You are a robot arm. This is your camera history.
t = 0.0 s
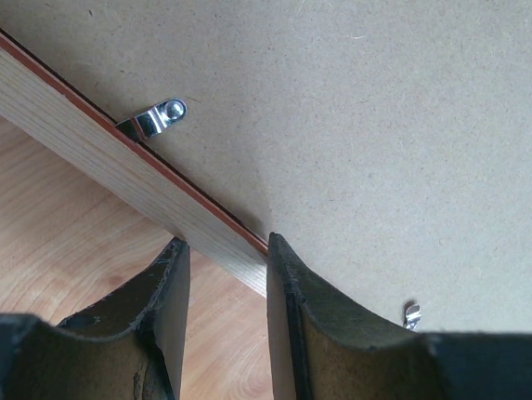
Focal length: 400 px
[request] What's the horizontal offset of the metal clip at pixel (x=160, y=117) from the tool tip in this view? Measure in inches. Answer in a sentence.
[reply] The sideways correction needed to align the end effector with the metal clip at pixel (x=160, y=117) is 0.9 inches to the left.
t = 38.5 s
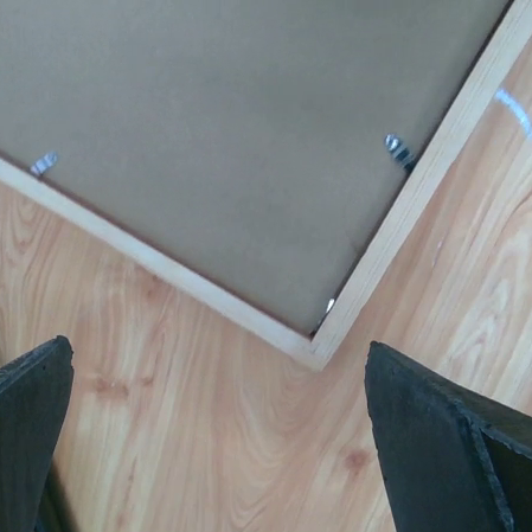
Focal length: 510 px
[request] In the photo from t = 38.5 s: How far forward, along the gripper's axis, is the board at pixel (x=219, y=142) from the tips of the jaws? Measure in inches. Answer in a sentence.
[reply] The forward offset of the board at pixel (x=219, y=142) from the gripper's fingertips along the approach axis is 6.7 inches.
